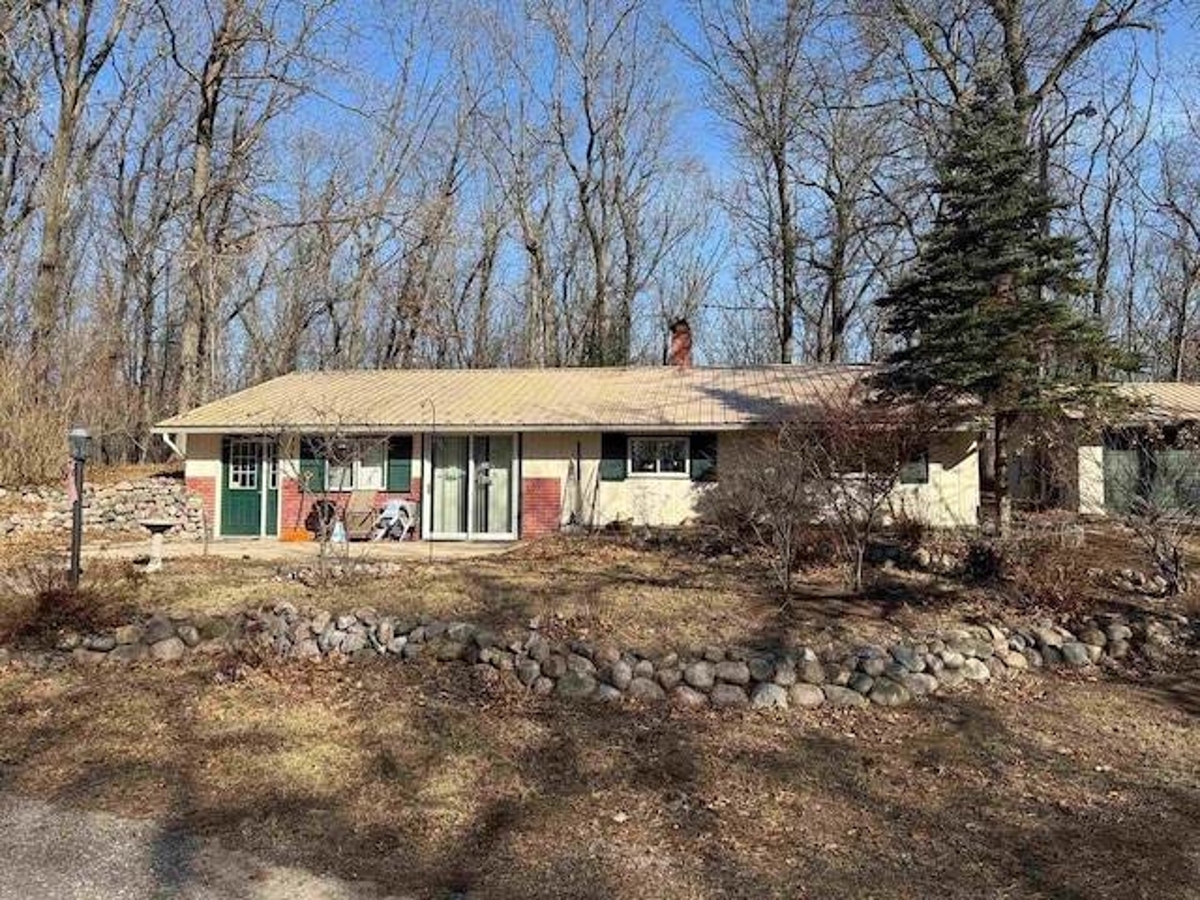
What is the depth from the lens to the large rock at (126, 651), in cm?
671.5
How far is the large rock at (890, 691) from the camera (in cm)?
605.9
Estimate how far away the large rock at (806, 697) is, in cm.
598.2
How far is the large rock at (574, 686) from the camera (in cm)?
607.8
